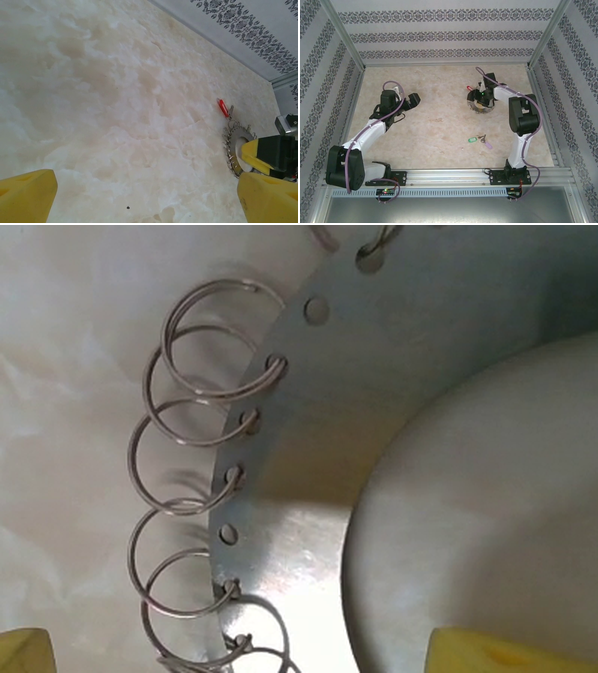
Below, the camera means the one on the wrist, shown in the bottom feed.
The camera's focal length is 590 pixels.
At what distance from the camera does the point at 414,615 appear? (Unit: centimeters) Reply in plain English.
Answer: From where the picture was taken, the point at 414,615 is about 10.6 cm away.
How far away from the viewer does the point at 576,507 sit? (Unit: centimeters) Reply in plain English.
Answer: The depth of the point at 576,507 is 9.2 cm.
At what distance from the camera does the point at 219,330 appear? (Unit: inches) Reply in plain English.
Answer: The depth of the point at 219,330 is 4.3 in.
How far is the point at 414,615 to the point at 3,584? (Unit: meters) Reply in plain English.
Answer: The segment joining the point at 414,615 and the point at 3,584 has a length of 0.109 m.
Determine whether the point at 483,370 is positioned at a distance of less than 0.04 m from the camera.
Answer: no
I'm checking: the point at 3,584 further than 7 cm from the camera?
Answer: yes
